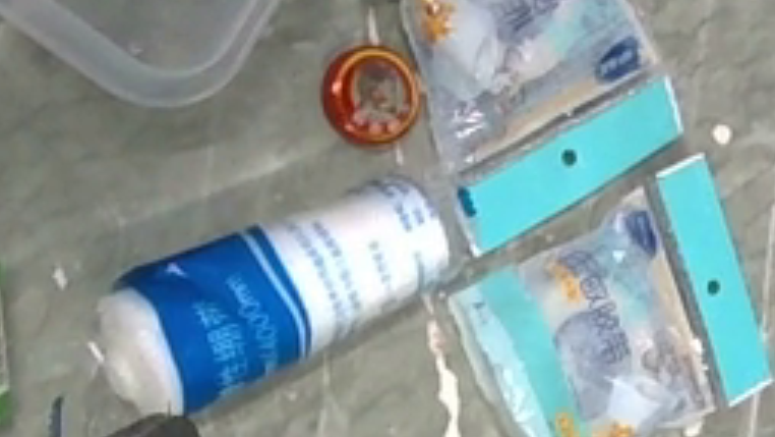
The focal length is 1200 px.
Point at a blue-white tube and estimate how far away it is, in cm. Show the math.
Position in the image: (199, 325)
Opposite edges: (105, 361), (447, 238)
Apparent size = √((447 - 105)² + (361 - 238)²) = 363 px
Physical size ≈ 8.5 cm
Depth = focal length · physical size / apparent size = 1200 · 8.5 / 363 = 28.1 cm
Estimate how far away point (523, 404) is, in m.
0.33
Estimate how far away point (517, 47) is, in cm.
32.4
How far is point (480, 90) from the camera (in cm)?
32.0
